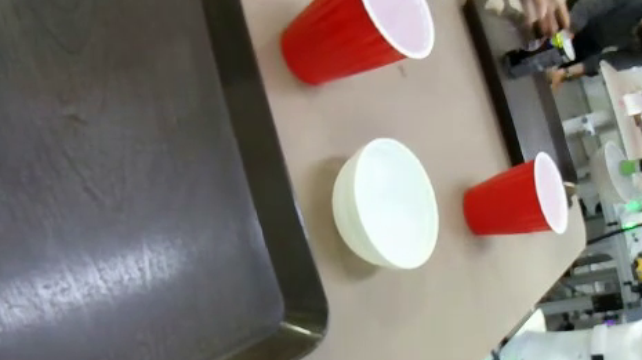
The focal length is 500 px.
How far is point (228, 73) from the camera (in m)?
0.357
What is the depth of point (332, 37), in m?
0.374
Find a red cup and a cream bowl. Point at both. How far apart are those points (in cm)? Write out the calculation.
Red cup: at (356, 20), depth ≈ 35.1 cm
Cream bowl: at (388, 203), depth ≈ 43.5 cm
Gap in the image plane ≈ 13.6 cm
Depth gap = 43.5 - 35.1 = 8.4 cm
Distance = √(gap in the image plane² + depth gap²) = √(13.6² + 8.4²) = 16.0 cm
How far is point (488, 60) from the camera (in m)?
0.746
